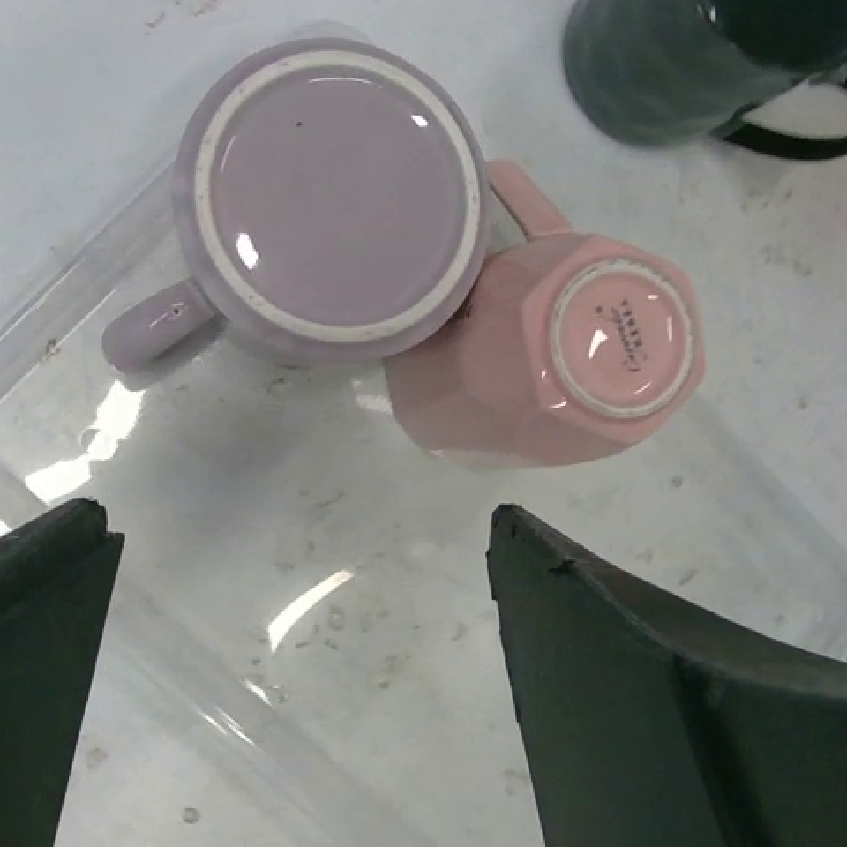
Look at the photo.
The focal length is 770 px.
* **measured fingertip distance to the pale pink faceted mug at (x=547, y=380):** 106mm
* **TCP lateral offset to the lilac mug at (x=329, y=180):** right by 6mm
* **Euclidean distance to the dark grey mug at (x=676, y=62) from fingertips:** 245mm
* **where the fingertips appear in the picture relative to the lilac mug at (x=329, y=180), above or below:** below
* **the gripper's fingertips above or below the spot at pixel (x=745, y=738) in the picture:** above
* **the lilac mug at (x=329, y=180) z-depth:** 236mm
